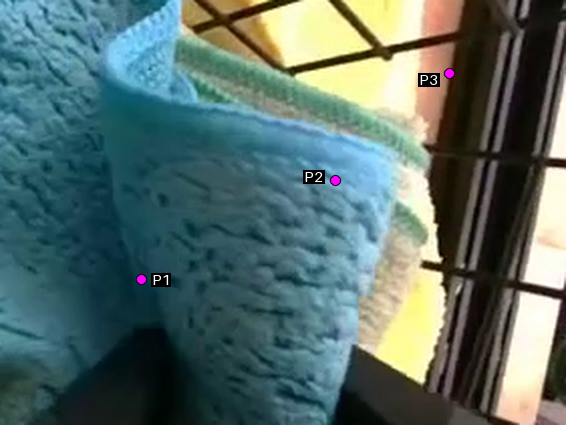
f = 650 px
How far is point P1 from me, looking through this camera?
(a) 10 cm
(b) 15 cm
(a) 10 cm

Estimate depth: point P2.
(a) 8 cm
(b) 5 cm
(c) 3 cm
(a) 8 cm

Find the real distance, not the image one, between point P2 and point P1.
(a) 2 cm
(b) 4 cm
(b) 4 cm

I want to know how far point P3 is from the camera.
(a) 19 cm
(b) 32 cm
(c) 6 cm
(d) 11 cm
(b) 32 cm

